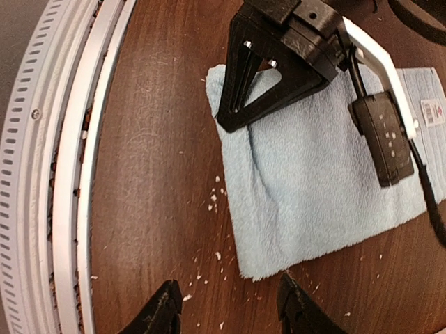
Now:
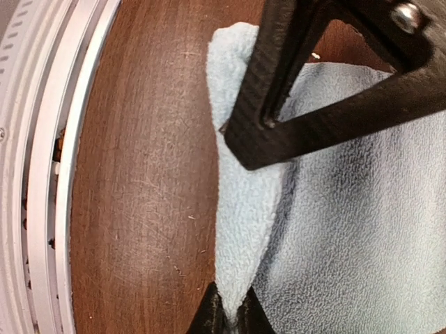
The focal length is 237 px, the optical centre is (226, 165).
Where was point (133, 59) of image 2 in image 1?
[140, 62]
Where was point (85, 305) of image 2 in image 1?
[101, 238]
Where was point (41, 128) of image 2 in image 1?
[72, 108]
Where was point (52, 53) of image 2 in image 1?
[77, 58]
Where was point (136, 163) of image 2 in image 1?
[145, 123]
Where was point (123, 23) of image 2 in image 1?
[131, 39]
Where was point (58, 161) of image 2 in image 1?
[86, 129]
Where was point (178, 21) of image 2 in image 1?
[167, 38]
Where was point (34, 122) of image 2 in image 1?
[65, 105]
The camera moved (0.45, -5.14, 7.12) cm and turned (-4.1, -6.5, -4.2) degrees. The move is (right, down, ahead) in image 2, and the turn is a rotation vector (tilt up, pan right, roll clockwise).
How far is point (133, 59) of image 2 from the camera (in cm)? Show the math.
Match in image 1: (140, 62)
Lens distortion: too large to triangulate
Depth by eye ≈ 11.9 cm
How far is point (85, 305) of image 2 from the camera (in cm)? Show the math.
Match in image 1: (101, 238)
Lens distortion: too large to triangulate
Depth by eye ≈ 11.7 cm
